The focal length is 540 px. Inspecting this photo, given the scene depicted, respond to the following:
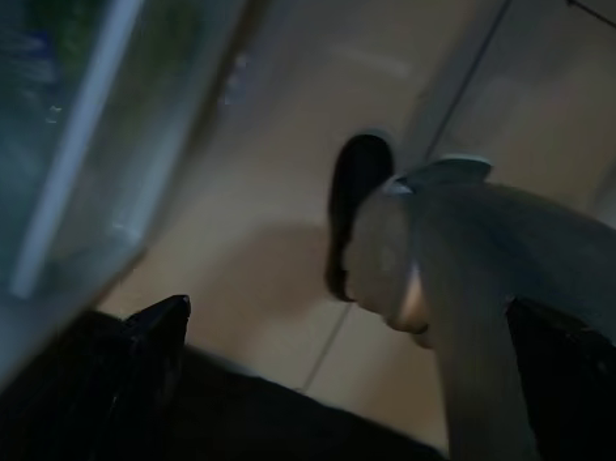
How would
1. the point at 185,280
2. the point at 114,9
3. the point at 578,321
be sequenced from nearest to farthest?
the point at 578,321 < the point at 114,9 < the point at 185,280

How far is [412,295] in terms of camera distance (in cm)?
25.5

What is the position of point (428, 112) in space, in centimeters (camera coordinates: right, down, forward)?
(12.7, -12.4, 56.4)

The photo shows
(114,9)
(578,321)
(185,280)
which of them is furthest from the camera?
(185,280)

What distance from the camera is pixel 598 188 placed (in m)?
0.57

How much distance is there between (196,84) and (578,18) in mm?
389

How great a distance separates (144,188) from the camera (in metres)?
0.50

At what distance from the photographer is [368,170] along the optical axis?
1.839 feet

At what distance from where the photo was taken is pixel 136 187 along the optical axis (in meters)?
0.49

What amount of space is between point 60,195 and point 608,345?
25.1 centimetres

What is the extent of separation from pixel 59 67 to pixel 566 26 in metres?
0.48

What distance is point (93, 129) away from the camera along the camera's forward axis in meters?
0.25

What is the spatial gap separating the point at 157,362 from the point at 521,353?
0.07 metres

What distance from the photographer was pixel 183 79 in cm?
46.6

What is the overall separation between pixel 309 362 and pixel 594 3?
1.598 ft

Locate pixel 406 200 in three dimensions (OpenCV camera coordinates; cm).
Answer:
(4.9, -1.5, 26.6)

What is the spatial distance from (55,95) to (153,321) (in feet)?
0.93

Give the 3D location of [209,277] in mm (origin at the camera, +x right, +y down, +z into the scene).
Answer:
(-108, 52, 589)

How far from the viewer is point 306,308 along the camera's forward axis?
0.62 meters

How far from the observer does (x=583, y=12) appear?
0.54 m

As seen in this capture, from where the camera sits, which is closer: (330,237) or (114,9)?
(114,9)
